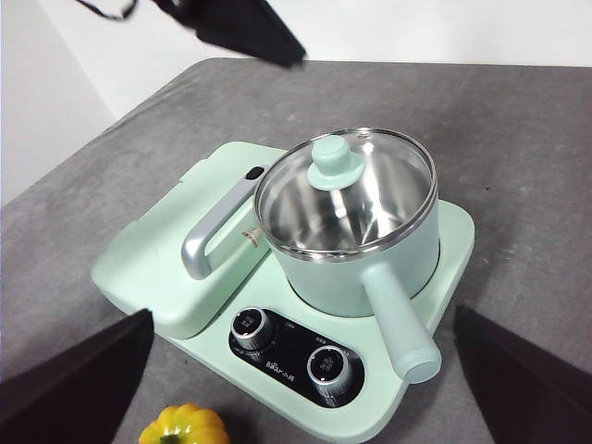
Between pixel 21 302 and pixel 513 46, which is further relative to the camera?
pixel 513 46

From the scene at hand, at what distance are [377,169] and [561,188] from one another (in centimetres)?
25.4

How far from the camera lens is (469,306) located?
405 millimetres

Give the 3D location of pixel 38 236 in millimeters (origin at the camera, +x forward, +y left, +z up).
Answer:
(693, 438, -26)

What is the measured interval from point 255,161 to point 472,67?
0.424m

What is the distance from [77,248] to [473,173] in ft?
1.904

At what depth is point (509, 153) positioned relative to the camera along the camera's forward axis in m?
0.535

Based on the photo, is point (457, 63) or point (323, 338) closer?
point (323, 338)

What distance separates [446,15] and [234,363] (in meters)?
0.625

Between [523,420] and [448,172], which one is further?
[448,172]

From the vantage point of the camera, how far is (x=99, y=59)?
4.328 feet

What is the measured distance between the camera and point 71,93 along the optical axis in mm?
1405

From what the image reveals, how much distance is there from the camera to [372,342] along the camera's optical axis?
34.7 cm

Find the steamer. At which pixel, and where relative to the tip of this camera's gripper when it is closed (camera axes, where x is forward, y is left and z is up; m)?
(347, 268), offset (0.191, -0.032, -0.007)

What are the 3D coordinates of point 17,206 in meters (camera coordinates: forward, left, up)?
(0.780, 0.533, 0.026)

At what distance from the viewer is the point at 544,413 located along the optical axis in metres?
0.083

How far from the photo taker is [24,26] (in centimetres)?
123.8

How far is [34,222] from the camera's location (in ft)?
2.380
